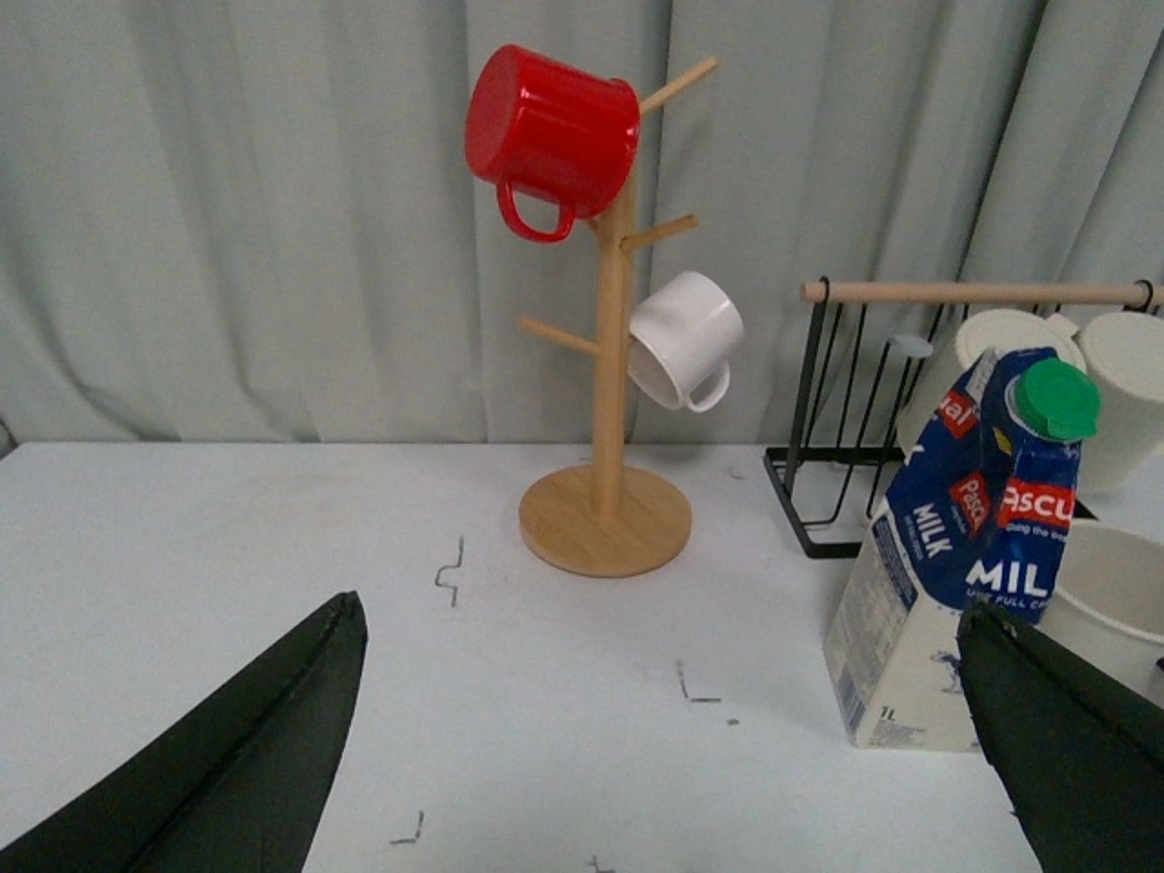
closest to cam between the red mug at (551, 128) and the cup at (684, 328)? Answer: the red mug
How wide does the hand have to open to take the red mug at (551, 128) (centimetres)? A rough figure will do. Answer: ~9 cm
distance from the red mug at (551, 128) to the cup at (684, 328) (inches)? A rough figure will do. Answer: ~6 in
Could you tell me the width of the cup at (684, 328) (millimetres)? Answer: ~88 mm
